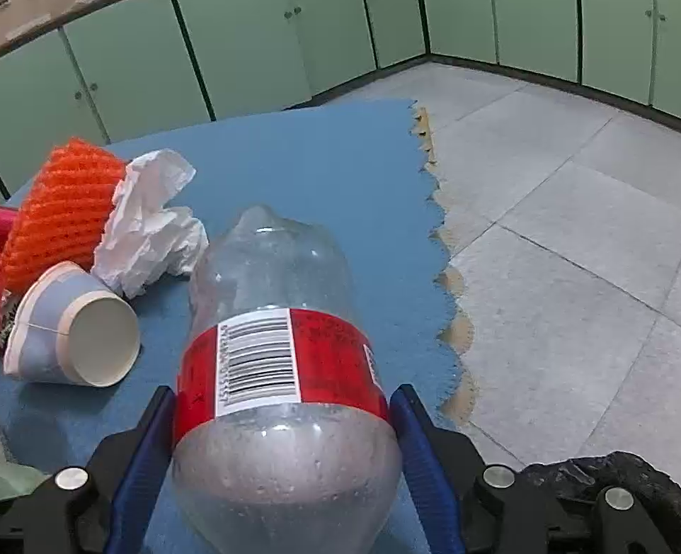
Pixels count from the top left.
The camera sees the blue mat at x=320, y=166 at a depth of 347 millimeters.
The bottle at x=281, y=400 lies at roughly 91 millimeters from the camera.
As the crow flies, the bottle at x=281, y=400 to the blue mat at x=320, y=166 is 282 millimeters.
